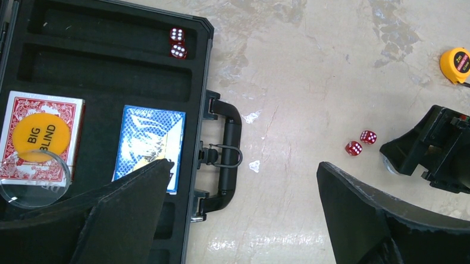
**Is the case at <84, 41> positioned to the left or right of the gripper in this frame?**
left

**How much do the fingers need to go left or right to get in line with the yellow disc at <41, 133>, in meters?**
left: 0.209 m

**Tell me whether the jaws would still fall short of the dice at <368, 136> once pushed 0.3 m along their axis.**
no

**Right or left: which way to slide the gripper toward the dice at <368, 136>?**
right

**What is the remaining forward travel for the fingers to reach the yellow disc at <41, 133>, in meters?**
0.082 m

